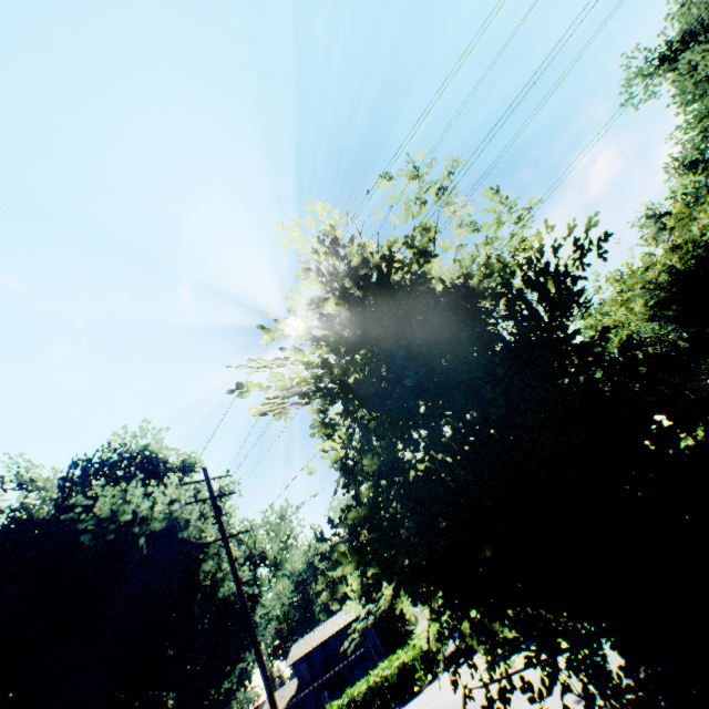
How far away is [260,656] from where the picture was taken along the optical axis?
1086cm

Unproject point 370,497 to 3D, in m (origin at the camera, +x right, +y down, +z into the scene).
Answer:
(0.20, 1.78, 4.39)

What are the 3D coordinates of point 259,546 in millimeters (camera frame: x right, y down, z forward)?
(-7540, 15300, 28219)

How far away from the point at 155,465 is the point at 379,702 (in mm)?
26798

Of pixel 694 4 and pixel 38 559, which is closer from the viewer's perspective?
pixel 38 559

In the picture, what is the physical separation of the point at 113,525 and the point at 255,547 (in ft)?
41.6

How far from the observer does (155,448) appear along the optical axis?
32.0m

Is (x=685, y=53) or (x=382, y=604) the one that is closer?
(x=382, y=604)

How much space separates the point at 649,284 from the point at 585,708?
53.3 metres

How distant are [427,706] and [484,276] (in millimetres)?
26128

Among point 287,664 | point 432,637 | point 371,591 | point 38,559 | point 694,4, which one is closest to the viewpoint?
point 371,591

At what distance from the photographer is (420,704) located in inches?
842

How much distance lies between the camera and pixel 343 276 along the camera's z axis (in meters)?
4.42

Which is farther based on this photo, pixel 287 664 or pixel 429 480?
pixel 287 664

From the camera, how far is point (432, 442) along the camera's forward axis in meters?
3.18

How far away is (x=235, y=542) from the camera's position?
30875mm

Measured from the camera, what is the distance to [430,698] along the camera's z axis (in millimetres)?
20938

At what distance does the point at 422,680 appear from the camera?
88.5ft

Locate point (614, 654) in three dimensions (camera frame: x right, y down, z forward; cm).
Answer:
(758, 874, 1034)

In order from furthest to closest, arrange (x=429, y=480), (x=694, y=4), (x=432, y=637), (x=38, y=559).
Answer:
1. (x=694, y=4)
2. (x=38, y=559)
3. (x=432, y=637)
4. (x=429, y=480)

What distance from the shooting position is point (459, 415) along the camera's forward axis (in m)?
2.94

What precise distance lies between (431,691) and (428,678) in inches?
293

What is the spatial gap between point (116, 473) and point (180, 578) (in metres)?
15.6
